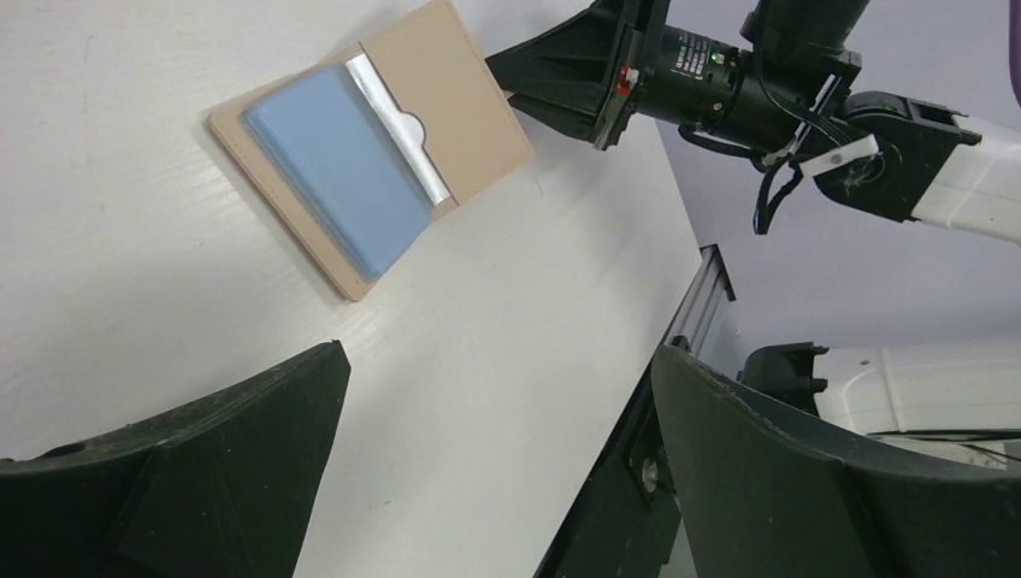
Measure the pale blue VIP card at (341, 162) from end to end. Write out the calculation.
True size ≈ 9.7 cm
Opposite edges: (287, 85), (404, 252)
Size in the image = √((404 - 287)² + (252 - 85)²) = 204 px
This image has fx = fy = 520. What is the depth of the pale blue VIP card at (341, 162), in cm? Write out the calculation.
Distance from the camera = focal length × true size / size in the image = 520 × 9.7 / 204 = 24.7 cm
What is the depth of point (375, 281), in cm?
27.3
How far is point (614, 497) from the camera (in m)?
0.43
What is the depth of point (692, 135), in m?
0.35
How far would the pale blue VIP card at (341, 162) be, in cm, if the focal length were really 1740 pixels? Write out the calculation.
Distance from the camera = focal length × true size / size in the image = 1740 × 9.7 / 204 = 82.7 cm
